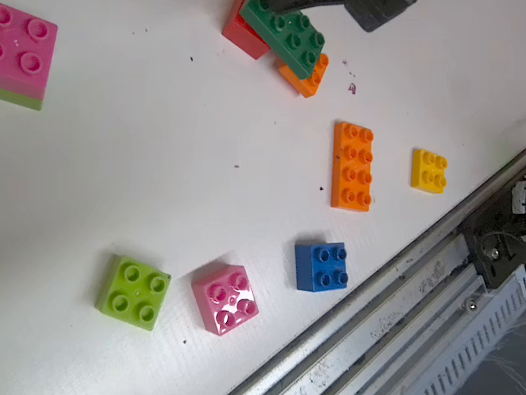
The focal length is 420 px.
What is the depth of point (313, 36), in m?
0.29
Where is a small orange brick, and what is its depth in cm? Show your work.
Pixel: (351, 137)
Endpoints: (351, 209), (355, 125)
Size in pixels = √((355 - 351)² + (209 - 125)²) = 84 px
Actual size ≈ 6.2 cm
Distance from the camera = focal length · actual size / size in pixels = 420 · 6.2 / 84 = 31.0 cm
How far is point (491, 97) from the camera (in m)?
0.43
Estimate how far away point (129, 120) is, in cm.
25.7
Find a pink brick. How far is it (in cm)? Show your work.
Pixel: (14, 51)
Endpoints: (6, 89), (24, 12)
Size in pixels = √((24 - 6)² + (89 - 12)²) = 79 px
Actual size ≈ 3.6 cm
Distance from the camera = focal length · actual size / size in pixels = 420 · 3.6 / 79 = 19.1 cm
